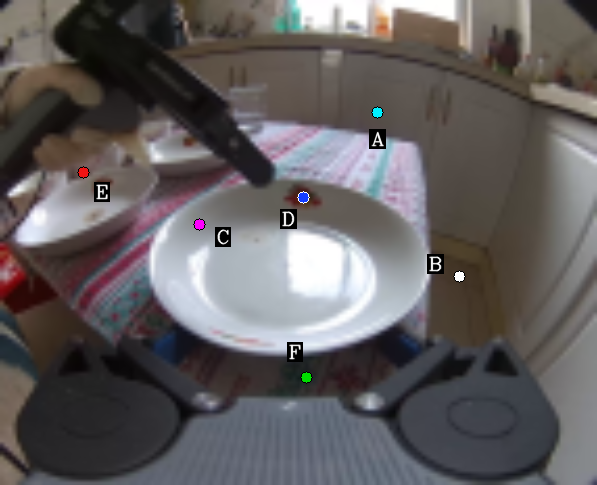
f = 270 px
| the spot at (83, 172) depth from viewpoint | 33 cm |
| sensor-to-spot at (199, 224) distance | 21 cm |
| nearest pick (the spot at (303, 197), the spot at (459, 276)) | the spot at (303, 197) |
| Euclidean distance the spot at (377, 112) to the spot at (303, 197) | 90 cm |
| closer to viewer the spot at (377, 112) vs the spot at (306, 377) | the spot at (306, 377) |
